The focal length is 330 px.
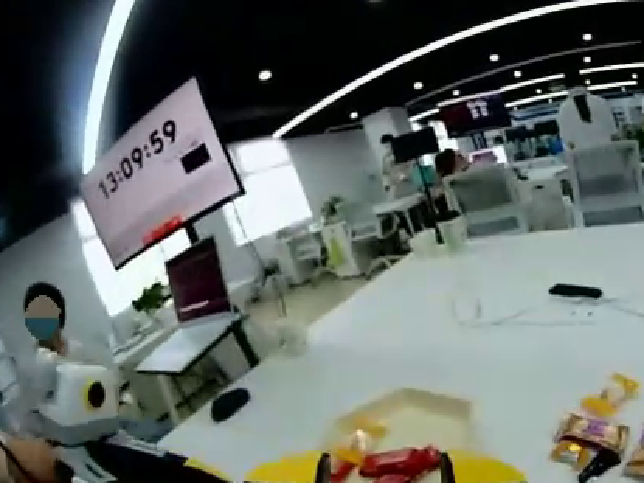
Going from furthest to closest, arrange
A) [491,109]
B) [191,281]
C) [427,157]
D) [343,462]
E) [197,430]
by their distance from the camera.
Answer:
[427,157]
[491,109]
[191,281]
[197,430]
[343,462]

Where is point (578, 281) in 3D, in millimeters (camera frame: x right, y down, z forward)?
(530, 64, 531)

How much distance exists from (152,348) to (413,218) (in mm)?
3221

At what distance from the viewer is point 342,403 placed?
0.495 m

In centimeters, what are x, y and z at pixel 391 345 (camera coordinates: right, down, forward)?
(13.8, 20.8, 62.3)

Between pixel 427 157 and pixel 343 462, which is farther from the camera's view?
pixel 427 157

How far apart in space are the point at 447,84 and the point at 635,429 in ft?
20.840

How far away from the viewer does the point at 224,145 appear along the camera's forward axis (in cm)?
77.4

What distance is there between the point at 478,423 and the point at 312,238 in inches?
176.90

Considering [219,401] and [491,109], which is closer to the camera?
[219,401]

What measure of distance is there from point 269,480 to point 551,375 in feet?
1.436

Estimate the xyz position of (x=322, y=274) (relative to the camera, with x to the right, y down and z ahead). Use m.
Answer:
(-0.001, 0.493, 4.982)

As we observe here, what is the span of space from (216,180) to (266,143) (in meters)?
5.109

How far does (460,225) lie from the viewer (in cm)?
100.2

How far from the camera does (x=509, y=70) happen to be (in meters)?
4.740

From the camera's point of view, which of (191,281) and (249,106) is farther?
(249,106)

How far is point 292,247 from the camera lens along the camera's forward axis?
495.6cm

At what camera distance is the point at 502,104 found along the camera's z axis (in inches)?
95.51

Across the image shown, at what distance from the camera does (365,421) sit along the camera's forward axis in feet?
1.300

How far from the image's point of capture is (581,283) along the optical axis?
52.1 centimetres

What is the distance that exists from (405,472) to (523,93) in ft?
21.360

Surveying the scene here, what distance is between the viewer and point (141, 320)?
220.7cm

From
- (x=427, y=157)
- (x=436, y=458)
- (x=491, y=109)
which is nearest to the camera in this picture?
(x=436, y=458)
